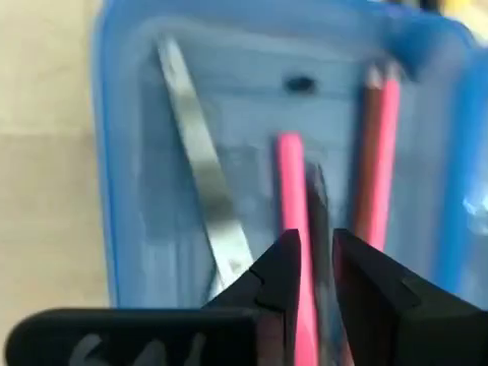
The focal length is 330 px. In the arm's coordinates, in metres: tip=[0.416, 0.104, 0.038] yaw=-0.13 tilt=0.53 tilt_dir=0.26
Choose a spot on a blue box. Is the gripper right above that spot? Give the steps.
Blue box: pixel (124, 153)
Spot straight below the gripper: (269, 216)
Error right in the picture: about -0.053 m
Error up in the picture: about 0.028 m
Picture right, in the arm's axes = (cos(yaw), sin(yaw)) = (cos(-0.13), sin(-0.13)) = (0.992, -0.130)
Picture up, in the arm's axes = (-sin(yaw), cos(yaw)) = (0.130, 0.992)
Move = error right * picture right + error up * picture up = -0.053 * (0.992, -0.130) + 0.028 * (0.130, 0.992) = (-0.049, 0.035) m
Goal = tip + move = (0.416, 0.104) + (-0.049, 0.035) = (0.367, 0.139) m
Distance to move = sqrt((-0.049)^2 + 0.035^2) = 0.060 m
Lined up (within 0.02 m)? 0.060 >= 0.02, so no
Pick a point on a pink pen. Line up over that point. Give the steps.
Pink pen: pixel (291, 168)
Spot straight below the gripper: (269, 216)
Error right in the picture: about 0.007 m
Error up in the picture: about 0.020 m
Picture right, in the arm's axes = (cos(yaw), sin(yaw)) = (cos(-0.13), sin(-0.13)) = (0.992, -0.130)
Picture up, in the arm's axes = (-sin(yaw), cos(yaw)) = (0.130, 0.992)
Move = error right * picture right + error up * picture up = 0.007 * (0.992, -0.130) + 0.020 * (0.130, 0.992) = (0.010, 0.019) m
Goal = tip + move = (0.416, 0.104) + (0.010, 0.019) = (0.426, 0.123) m
Distance to move = sqrt(0.010^2 + 0.019^2) = 0.021 m
Already lined up (within 0.02 m)? 0.021 >= 0.02, so no
